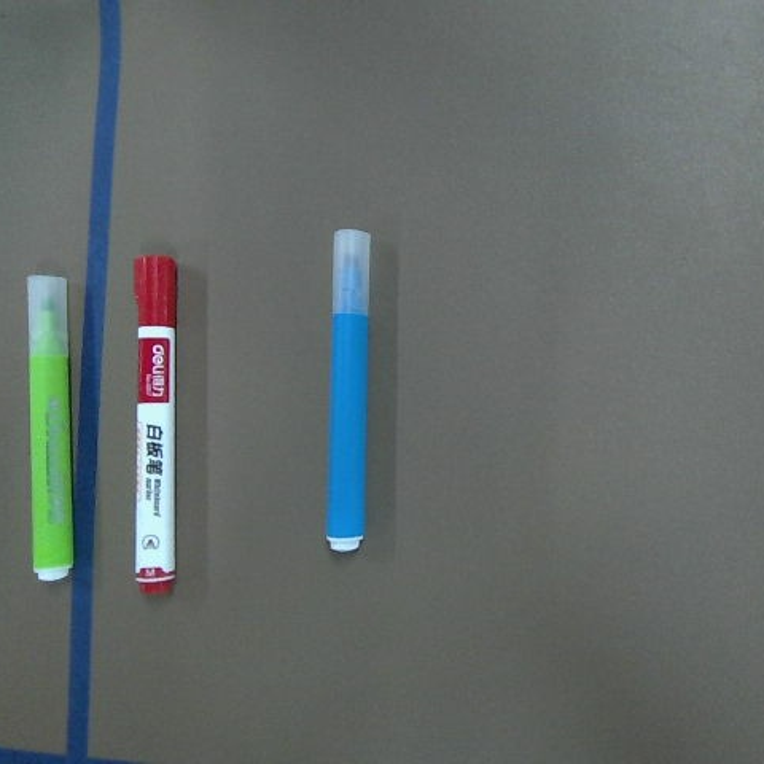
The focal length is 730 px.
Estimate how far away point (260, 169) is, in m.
0.326
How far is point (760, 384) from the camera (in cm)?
29.6
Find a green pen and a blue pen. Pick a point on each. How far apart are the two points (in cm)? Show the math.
Green pen: pixel (46, 290), depth ≈ 32.3 cm
Blue pen: pixel (350, 274), depth ≈ 30.7 cm
Gap in the image plane ≈ 13.7 cm
Depth gap = 32.3 − 30.7 = 1.6 cm
Total distance = √(gap in the image plane² + depth gap²) = √(13.7² + 1.6²) = 13.8 cm
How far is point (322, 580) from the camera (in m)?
0.313
